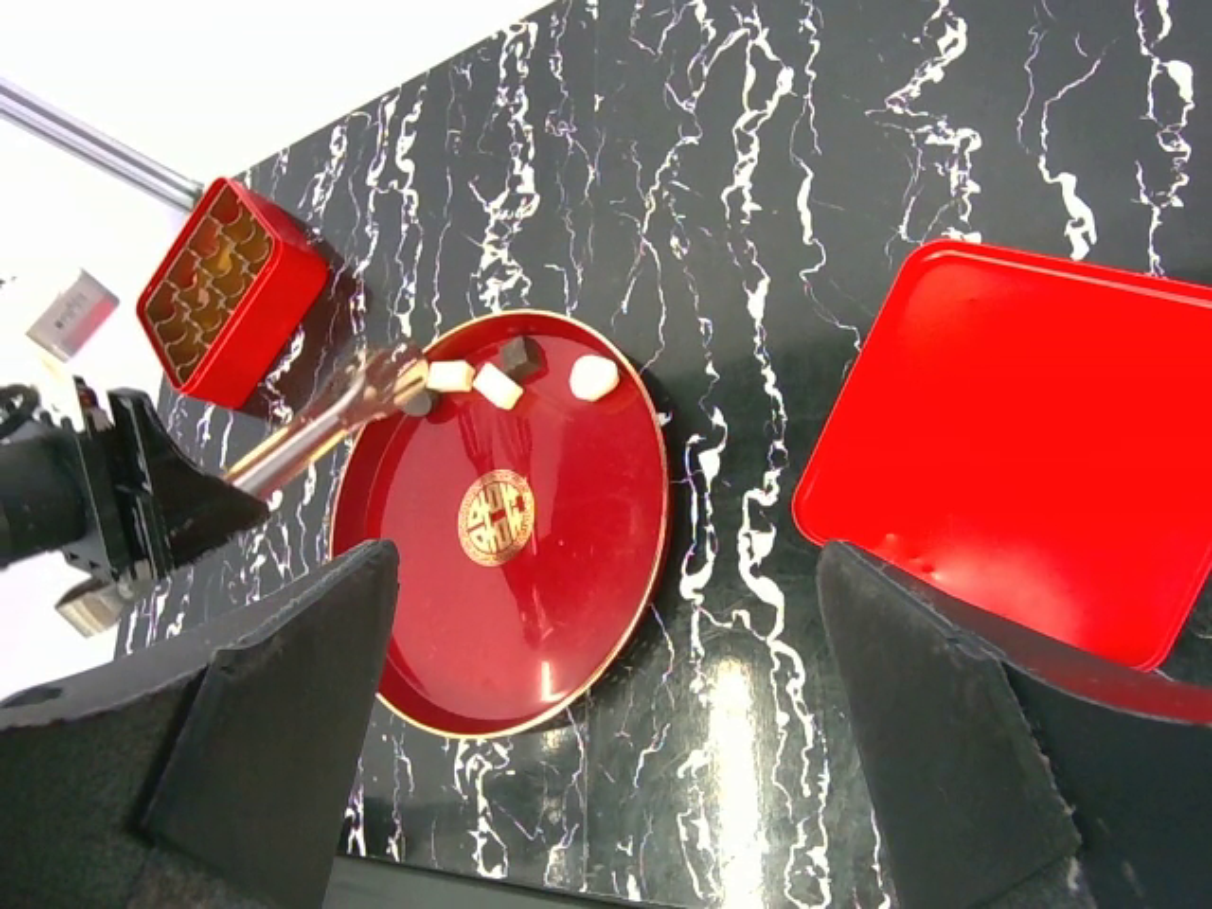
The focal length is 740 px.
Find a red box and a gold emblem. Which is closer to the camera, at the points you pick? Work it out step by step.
Red box: pixel (241, 275), depth ≈ 75.7 cm
Gold emblem: pixel (499, 502), depth ≈ 54.0 cm
Compare the depths: 54.0 < 75.7
Closer: gold emblem
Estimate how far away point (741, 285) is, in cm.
48.6
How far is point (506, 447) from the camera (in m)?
0.55
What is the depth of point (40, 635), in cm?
75.9
